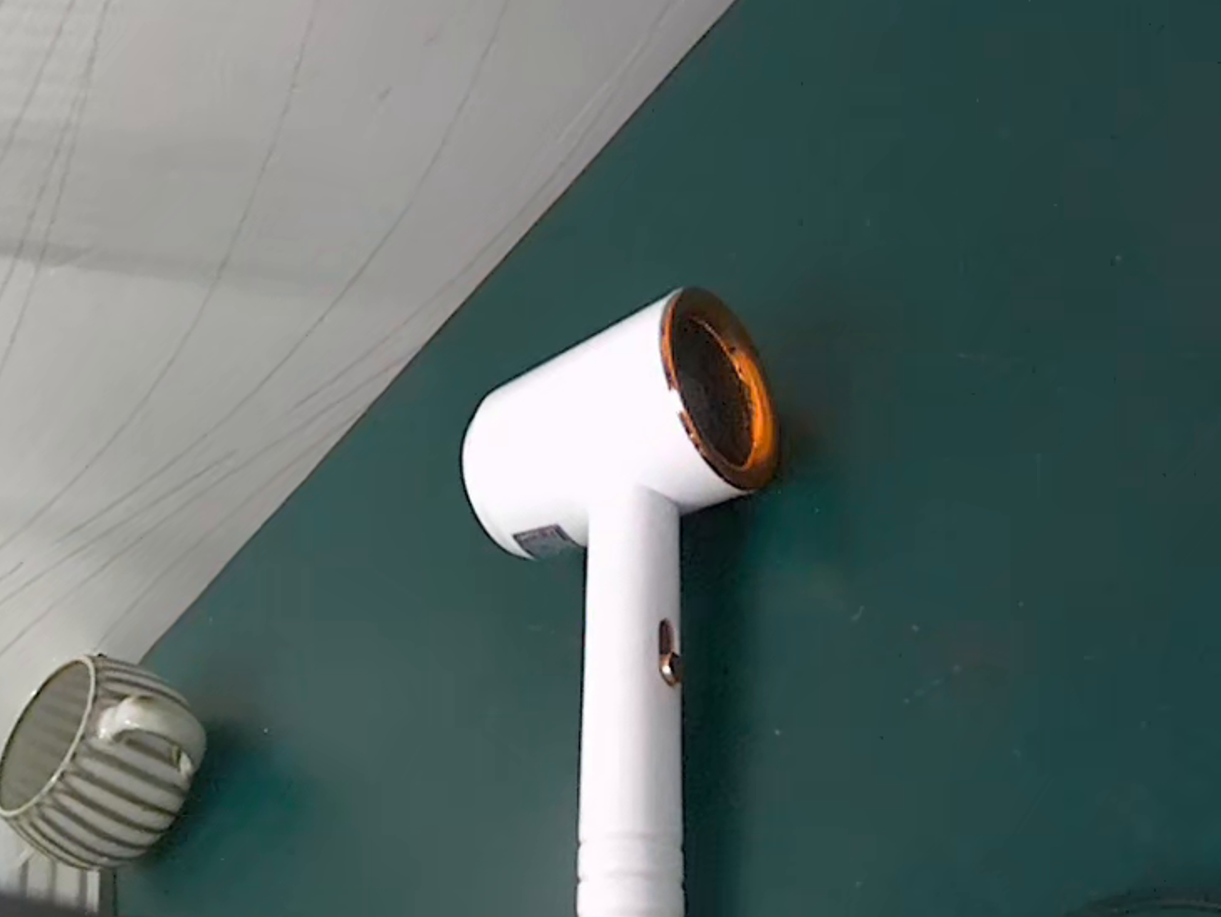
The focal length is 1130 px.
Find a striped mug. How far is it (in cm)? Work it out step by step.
Location: (112, 738)
Opposite edges: (40, 852), (156, 678)
Size in pixels = sqrt((156 - 40)**2 + (852 - 678)**2) = 209 px
Actual size ~ 10.4 cm
Depth = focal length * actual size / size in pixels = 1130 * 10.4 / 209 = 56.2 cm
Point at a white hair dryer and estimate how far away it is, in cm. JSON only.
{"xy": [636, 432], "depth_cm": 41.8}
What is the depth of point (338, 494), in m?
0.682
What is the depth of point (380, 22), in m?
0.634
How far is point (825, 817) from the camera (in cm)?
36.1
